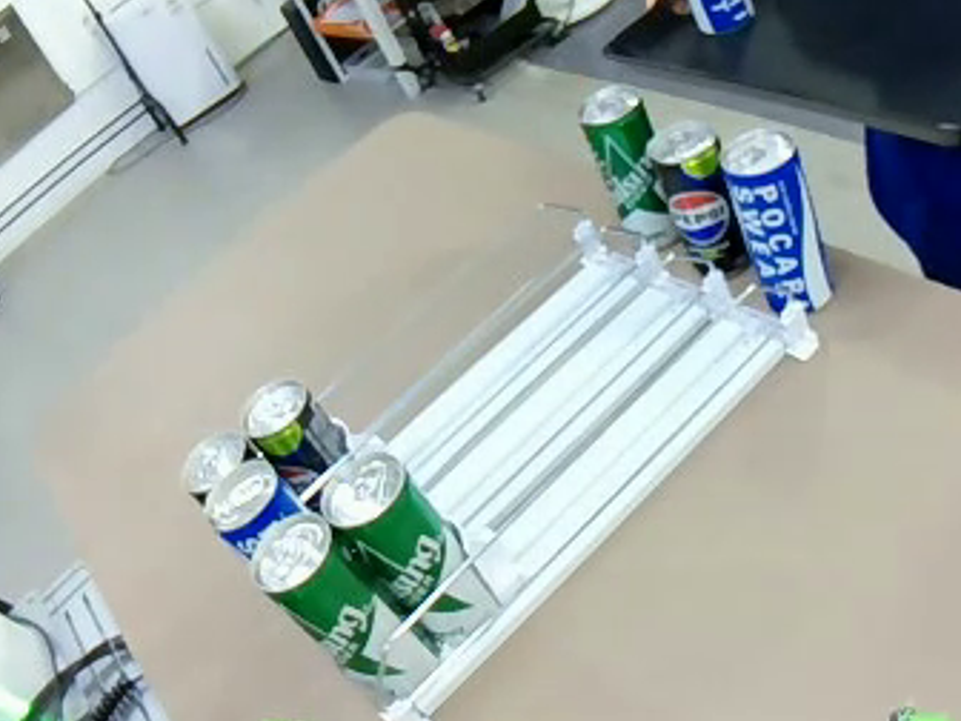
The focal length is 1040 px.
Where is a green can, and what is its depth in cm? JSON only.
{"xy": [613, 121], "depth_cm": 75.2}
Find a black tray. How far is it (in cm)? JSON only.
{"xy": [893, 27], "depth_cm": 73.3}
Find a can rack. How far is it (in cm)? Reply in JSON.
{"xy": [613, 359], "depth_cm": 76.2}
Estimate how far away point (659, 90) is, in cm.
281.7
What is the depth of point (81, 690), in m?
0.925
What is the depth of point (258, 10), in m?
4.203
